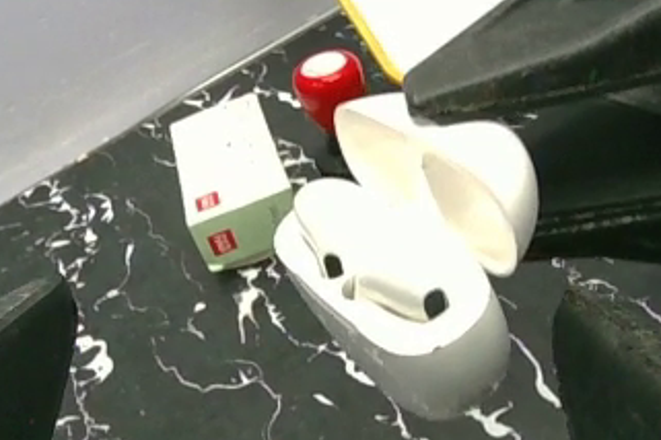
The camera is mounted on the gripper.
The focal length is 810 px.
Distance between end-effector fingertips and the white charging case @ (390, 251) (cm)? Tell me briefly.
Approximately 2.7 centimetres.

